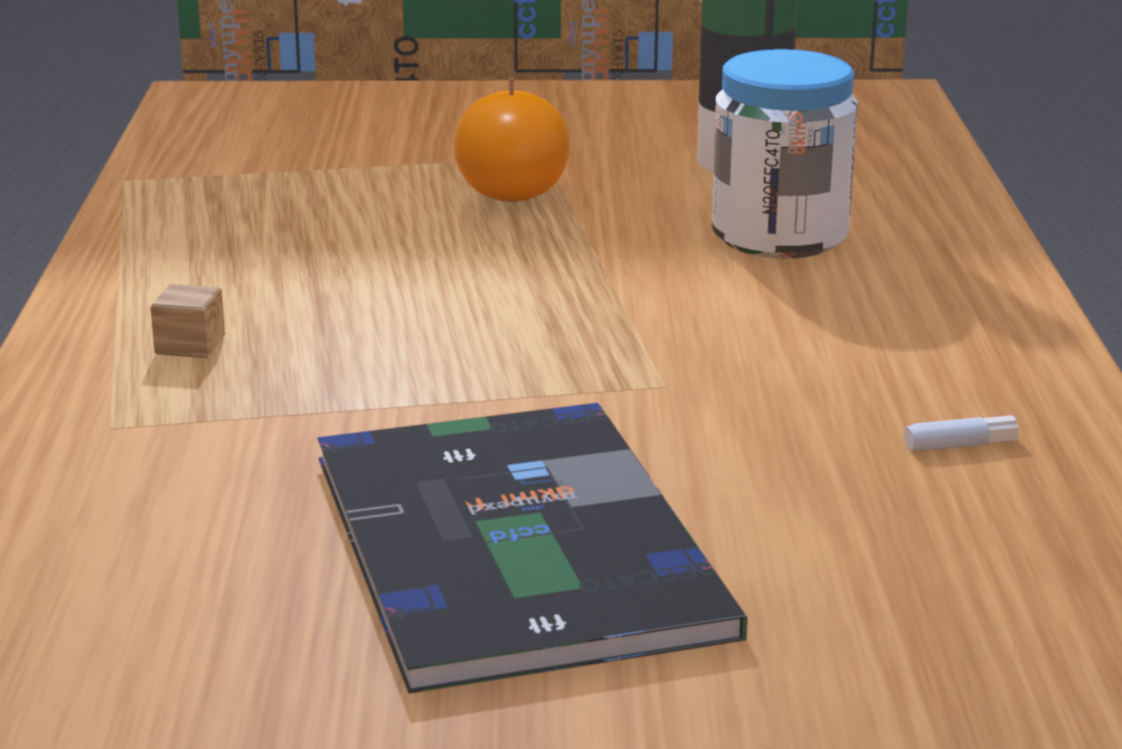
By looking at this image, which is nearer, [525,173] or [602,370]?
[602,370]

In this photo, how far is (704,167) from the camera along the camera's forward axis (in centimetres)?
130.2

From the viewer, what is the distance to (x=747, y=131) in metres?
1.130

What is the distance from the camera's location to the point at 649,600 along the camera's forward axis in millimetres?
799

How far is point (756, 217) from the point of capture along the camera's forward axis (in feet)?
3.766

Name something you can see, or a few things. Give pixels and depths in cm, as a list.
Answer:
- plug [961, 432]: 93.8 cm
- jar [784, 153]: 112.7 cm

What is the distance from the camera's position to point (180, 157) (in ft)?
4.329

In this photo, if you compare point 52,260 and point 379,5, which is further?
point 379,5

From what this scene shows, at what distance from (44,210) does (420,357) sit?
218.5cm

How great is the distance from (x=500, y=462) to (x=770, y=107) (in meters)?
0.321

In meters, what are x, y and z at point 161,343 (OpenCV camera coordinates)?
(-0.205, -0.016, 1.032)

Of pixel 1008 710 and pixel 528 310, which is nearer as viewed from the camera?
pixel 1008 710

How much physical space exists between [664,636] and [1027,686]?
139 mm

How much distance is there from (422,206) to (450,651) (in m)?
0.517

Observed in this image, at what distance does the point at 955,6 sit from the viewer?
4196 millimetres

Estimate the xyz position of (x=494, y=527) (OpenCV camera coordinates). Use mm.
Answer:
(-28, 65, 851)

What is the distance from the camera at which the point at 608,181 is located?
1.278 m

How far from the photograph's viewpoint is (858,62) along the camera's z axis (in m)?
1.672
